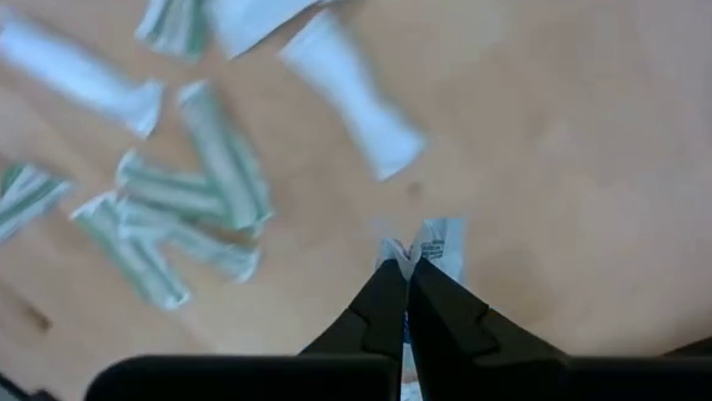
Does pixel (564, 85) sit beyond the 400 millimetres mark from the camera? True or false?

false

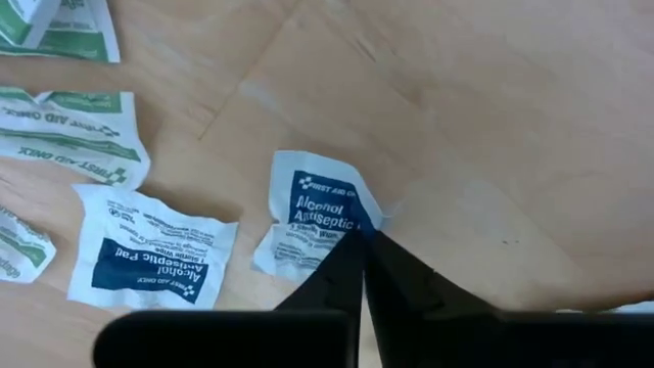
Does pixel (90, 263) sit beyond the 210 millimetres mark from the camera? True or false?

false

